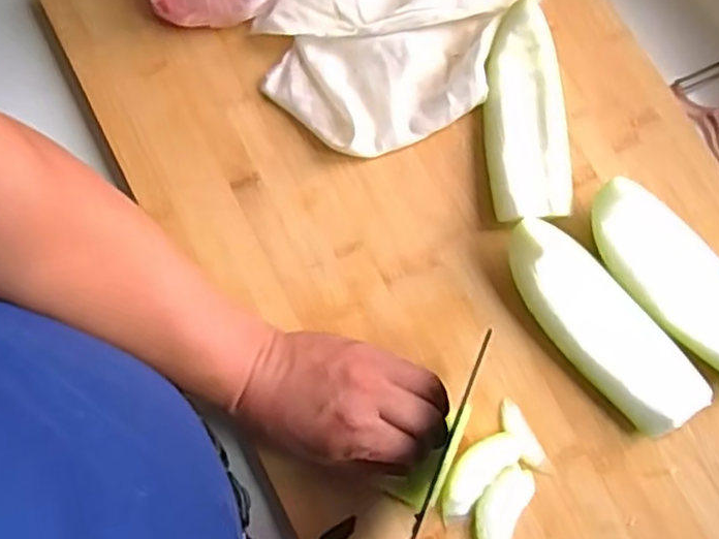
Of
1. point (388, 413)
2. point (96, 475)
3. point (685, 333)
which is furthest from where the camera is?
point (685, 333)

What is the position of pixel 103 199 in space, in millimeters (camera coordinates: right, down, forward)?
(-125, -34, 349)

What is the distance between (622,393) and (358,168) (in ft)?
0.808

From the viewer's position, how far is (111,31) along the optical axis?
55.6 centimetres

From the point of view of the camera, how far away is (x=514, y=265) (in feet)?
1.601

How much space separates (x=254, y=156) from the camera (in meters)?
0.533

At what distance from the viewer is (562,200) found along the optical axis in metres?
0.504

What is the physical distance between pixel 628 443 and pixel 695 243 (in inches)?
5.78

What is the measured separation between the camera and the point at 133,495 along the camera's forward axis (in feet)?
0.879

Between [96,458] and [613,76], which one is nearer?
[96,458]

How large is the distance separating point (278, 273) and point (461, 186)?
0.151 m

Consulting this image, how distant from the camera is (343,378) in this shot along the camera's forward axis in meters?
0.409

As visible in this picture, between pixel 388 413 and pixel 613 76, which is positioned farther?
pixel 613 76

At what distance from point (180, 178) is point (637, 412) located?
365mm

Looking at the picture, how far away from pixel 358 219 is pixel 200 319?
173mm

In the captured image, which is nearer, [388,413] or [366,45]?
[388,413]

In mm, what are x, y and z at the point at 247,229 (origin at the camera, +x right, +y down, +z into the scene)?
(-83, -30, 526)

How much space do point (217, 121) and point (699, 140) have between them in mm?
372

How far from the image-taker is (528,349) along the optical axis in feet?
1.657

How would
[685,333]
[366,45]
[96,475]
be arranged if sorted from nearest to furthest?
[96,475] → [685,333] → [366,45]

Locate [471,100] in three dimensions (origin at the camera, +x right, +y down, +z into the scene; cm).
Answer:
(8.3, -12.5, 52.4)

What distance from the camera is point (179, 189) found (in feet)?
1.727

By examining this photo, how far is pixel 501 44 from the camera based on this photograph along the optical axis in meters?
0.530
